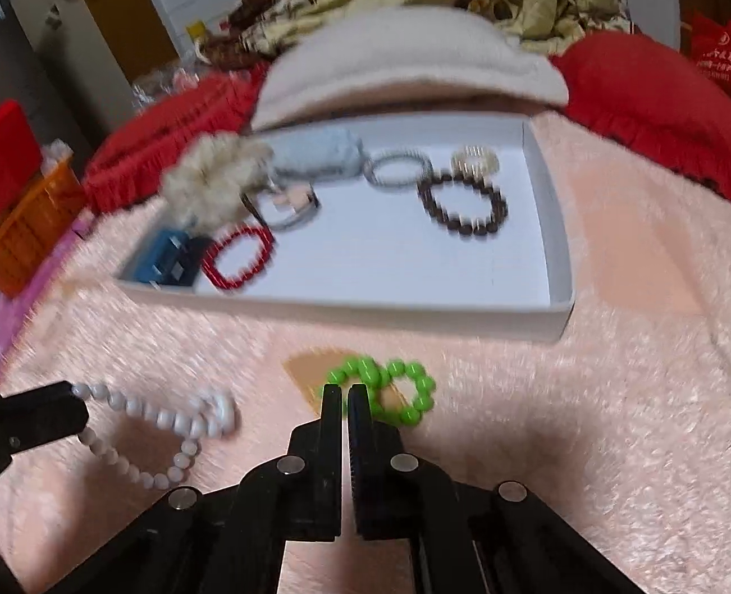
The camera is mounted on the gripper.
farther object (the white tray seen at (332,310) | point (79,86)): point (79,86)
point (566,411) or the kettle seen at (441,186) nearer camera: kettle not visible
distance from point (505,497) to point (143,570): 7.7 cm
